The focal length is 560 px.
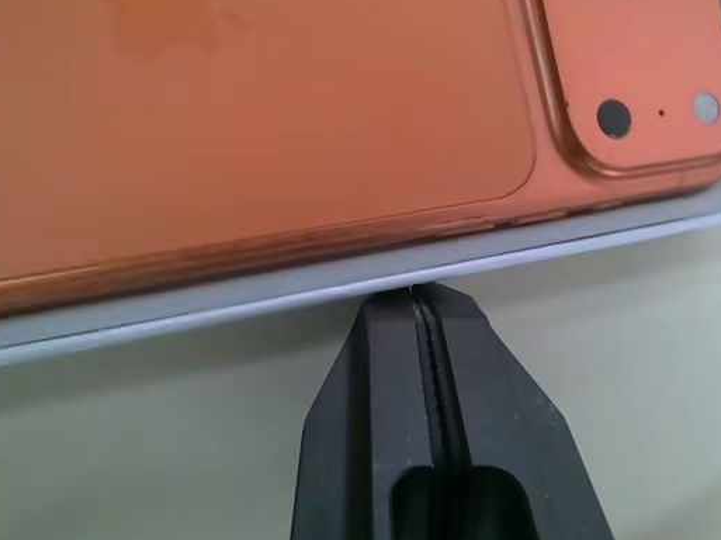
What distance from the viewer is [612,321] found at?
0.383 ft

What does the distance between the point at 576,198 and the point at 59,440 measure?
0.095m

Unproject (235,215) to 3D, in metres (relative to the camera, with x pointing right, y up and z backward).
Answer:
(-0.018, 0.008, -0.082)

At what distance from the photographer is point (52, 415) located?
3.49 inches

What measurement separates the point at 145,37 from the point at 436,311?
0.191ft

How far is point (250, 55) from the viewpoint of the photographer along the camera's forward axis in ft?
0.275

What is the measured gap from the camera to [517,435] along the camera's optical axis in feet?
0.203

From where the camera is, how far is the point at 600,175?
9.7 centimetres

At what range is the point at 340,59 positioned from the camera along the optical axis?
8.7 centimetres

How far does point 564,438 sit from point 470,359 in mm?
14

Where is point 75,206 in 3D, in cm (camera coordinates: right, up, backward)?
(-4.0, 0.9, -7.7)

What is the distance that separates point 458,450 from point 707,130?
0.080 m

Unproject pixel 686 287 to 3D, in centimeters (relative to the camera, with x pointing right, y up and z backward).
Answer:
(7.3, -0.4, -12.3)

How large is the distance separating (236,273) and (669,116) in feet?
0.266

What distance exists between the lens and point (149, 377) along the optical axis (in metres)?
0.092

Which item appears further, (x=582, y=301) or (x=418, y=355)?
(x=582, y=301)

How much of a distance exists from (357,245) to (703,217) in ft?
0.222

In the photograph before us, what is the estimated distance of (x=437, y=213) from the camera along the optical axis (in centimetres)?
9.0

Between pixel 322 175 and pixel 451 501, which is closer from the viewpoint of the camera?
pixel 451 501

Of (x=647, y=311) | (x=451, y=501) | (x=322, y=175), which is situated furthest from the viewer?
(x=647, y=311)

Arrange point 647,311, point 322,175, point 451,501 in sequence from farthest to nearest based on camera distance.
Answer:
point 647,311, point 322,175, point 451,501

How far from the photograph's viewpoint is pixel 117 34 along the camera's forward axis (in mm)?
79
